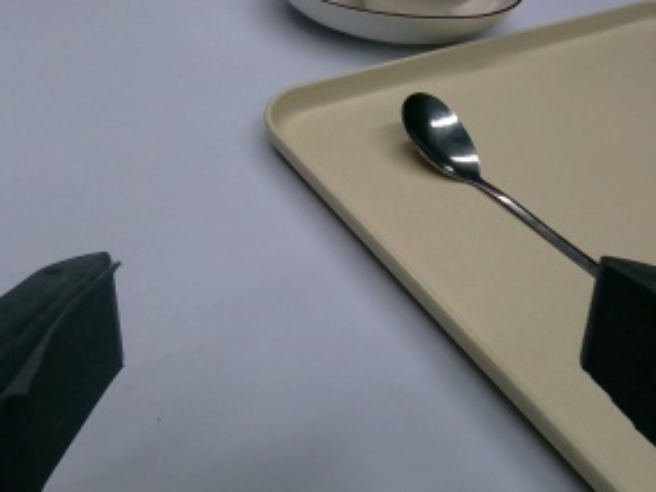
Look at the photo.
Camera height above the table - 0.149 m
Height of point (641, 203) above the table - 0.000 m
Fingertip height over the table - 0.061 m
